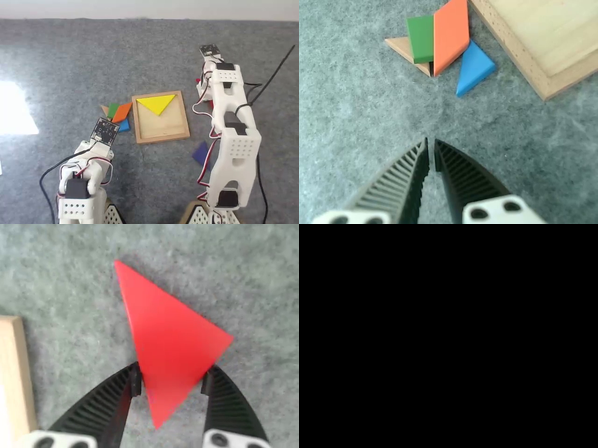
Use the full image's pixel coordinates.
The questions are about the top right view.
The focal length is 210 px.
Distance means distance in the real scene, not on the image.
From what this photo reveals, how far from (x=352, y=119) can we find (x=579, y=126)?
15.2 cm

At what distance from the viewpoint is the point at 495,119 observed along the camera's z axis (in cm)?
13.8

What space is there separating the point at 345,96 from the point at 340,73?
2.2 centimetres

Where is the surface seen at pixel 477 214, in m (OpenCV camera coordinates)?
(0.011, 0.035, 0.072)

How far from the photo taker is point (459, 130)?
0.140 metres

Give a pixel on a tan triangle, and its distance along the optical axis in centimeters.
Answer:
[404,47], 15.4 centimeters

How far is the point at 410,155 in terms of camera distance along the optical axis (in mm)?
111

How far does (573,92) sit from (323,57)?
18.9 cm

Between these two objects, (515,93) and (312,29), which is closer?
(515,93)

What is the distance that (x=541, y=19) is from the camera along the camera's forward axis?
14.2cm

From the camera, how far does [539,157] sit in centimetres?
13.1

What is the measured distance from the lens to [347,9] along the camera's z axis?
0.615 feet

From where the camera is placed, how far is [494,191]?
84 millimetres

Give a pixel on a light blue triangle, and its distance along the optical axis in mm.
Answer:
[474,67], 142 mm

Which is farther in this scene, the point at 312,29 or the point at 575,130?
the point at 312,29

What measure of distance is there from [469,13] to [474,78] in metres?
0.053

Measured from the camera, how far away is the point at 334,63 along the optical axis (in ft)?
0.569

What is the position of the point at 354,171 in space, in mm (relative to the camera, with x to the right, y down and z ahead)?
(-63, 44, 150)

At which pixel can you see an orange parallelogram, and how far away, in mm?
(450, 35), 146 mm
